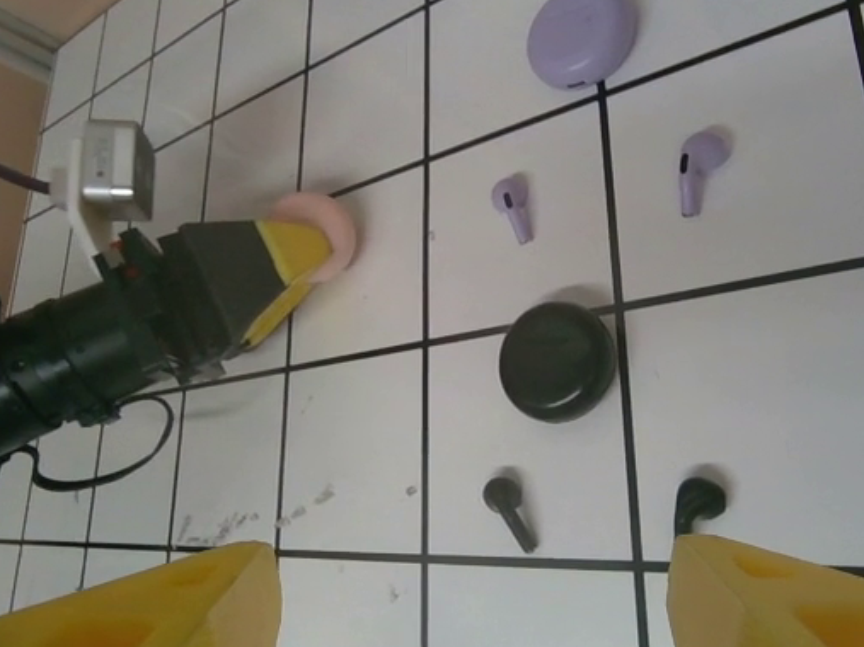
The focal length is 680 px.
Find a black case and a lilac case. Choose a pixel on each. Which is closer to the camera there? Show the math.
Black case: at (561, 361), depth ≈ 26.5 cm
Lilac case: at (580, 33), depth ≈ 29.3 cm
Comparison: 26.5 < 29.3
Closer: black case
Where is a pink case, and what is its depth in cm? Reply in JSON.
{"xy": [343, 234], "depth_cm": 35.8}
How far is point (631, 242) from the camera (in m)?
0.278
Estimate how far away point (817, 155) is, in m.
0.243
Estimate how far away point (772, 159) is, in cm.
25.2
